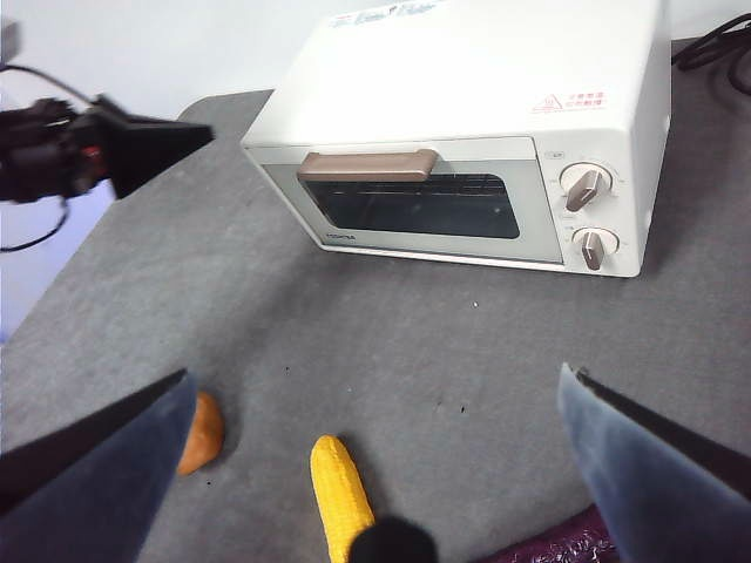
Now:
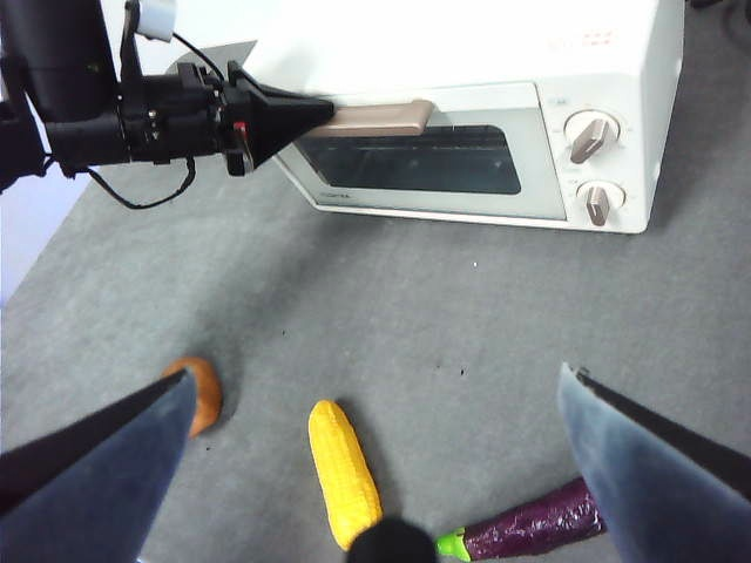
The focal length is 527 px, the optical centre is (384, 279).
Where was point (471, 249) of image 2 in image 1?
[471, 289]
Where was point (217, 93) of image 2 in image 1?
moved
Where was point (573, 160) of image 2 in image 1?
[568, 207]
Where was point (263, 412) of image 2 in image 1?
[265, 447]
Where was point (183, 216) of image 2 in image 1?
[191, 253]
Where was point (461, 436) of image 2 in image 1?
[462, 474]
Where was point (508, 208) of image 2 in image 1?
[507, 251]
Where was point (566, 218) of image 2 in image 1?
[562, 262]
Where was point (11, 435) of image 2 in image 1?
hidden
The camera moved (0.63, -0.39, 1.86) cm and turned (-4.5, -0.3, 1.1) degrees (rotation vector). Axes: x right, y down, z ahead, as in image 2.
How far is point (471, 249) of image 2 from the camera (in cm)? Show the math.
Match in image 1: (471, 289)
Lens distortion: small
Without the rotation = (471, 289) rotated by (4.5, 0.3, -1.1) degrees = (474, 246)
Shift in x = 474 - 471 = 3 px, too small to triangulate
Depth ≈ 55.3 cm
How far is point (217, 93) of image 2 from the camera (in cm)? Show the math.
Match in image 1: it moved, so can't triangulate
Depth ≈ 40.7 cm
